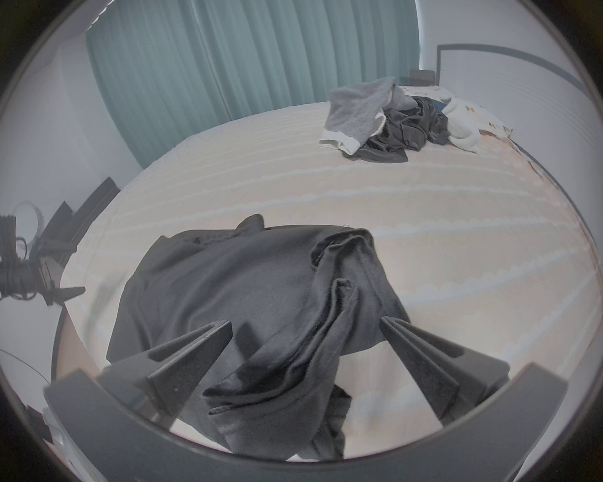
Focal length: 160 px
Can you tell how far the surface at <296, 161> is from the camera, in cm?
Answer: The camera is 30.8 cm from the surface at <296, 161>.
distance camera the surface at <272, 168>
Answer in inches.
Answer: About 12.0 in from the camera.
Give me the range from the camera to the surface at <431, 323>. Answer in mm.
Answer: Close to 103 mm.
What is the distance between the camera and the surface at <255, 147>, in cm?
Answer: About 42.4 cm from the camera.
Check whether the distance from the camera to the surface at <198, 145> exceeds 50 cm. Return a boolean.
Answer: true
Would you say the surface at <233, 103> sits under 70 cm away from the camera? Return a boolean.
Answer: false
